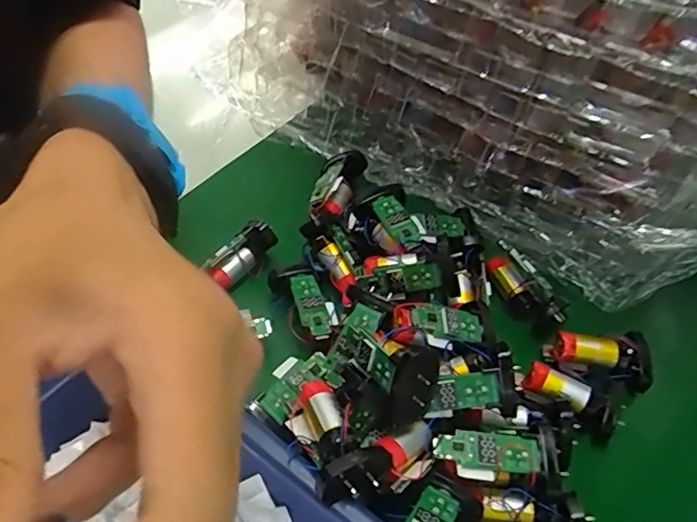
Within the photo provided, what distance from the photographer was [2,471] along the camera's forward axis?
0.337 ft

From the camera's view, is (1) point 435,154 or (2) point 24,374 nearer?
(2) point 24,374

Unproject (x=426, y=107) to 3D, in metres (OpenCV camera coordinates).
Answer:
(0.046, -0.092, 0.337)

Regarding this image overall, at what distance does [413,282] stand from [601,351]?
0.345 ft

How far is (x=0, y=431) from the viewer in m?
0.107

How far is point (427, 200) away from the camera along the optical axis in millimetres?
392

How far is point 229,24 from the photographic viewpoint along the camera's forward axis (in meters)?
0.521

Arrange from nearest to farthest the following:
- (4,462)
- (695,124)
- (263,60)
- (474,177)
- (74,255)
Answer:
(4,462) → (74,255) → (695,124) → (474,177) → (263,60)

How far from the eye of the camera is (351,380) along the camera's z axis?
0.250 metres

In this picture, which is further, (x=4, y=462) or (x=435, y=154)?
(x=435, y=154)

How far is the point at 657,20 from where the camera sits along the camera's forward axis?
0.217 m

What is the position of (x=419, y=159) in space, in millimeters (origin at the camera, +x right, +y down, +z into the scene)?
(48, -70, 384)

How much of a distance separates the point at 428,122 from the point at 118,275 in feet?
0.851

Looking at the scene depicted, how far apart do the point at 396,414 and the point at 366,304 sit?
0.060 m

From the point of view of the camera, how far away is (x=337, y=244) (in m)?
0.320

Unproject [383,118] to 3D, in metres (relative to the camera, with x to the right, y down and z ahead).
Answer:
(0.023, -0.095, 0.374)

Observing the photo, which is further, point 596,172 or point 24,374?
point 596,172

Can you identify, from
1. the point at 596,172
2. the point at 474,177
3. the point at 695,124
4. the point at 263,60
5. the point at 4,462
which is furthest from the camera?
the point at 263,60

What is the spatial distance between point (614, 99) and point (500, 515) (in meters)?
0.194

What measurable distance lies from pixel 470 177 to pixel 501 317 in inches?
3.55

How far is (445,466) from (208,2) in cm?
46.2

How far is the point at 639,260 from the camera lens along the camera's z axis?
31.4cm

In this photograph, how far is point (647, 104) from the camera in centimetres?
25.3
